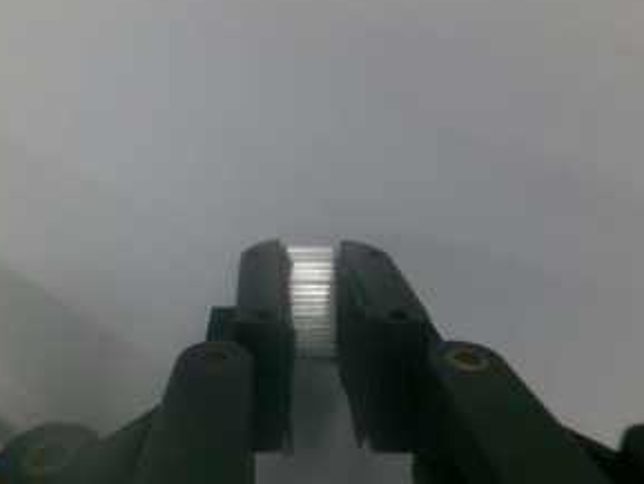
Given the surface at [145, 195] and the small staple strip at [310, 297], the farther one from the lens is the surface at [145, 195].
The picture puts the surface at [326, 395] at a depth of 10.8 centimetres.
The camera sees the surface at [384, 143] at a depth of 12.4 centimetres.
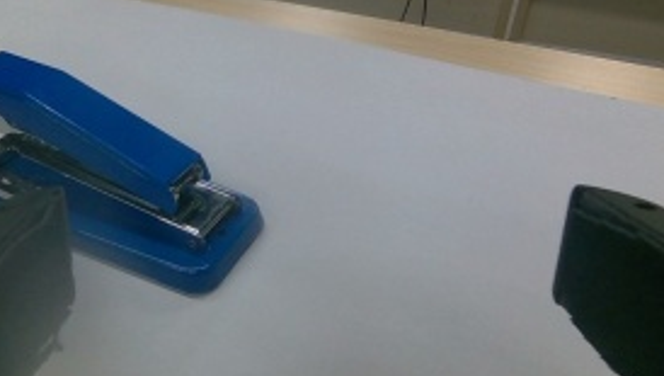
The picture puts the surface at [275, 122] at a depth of 28.1 centimetres.
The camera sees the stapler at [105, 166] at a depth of 18.9 centimetres.
